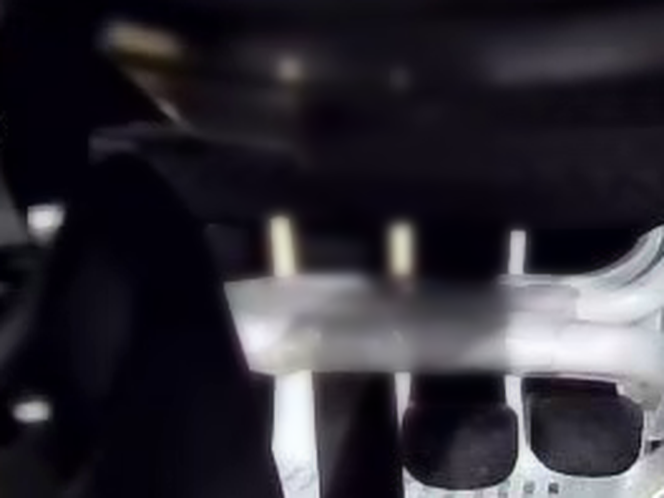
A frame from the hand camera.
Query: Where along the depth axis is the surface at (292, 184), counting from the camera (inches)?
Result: 2.8in.
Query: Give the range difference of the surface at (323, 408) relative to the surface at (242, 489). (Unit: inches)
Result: 1.8in.
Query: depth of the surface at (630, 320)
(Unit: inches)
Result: 3.6in.
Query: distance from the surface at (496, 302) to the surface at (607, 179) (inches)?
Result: 1.4in.
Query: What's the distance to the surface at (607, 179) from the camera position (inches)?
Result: 2.5in.
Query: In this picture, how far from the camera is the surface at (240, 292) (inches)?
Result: 3.9in.
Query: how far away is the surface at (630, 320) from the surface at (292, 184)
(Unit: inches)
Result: 1.9in.
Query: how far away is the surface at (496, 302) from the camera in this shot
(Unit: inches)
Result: 3.8in.
